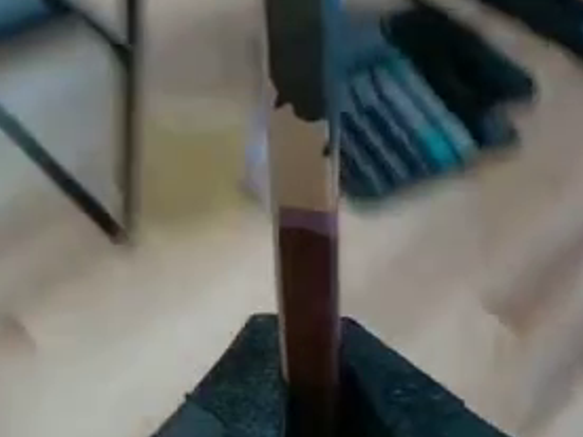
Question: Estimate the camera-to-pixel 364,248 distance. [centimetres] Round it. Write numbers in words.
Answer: Forty-five centimetres.

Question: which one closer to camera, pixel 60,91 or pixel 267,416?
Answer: Pixel 267,416.

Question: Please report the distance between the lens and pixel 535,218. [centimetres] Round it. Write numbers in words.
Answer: Fifty centimetres.

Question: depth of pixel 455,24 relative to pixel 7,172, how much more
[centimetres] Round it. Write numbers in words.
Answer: Nineteen centimetres.

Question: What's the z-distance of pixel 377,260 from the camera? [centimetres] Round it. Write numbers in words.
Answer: Forty-four centimetres.

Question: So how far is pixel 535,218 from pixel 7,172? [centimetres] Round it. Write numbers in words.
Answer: Thirty-six centimetres.

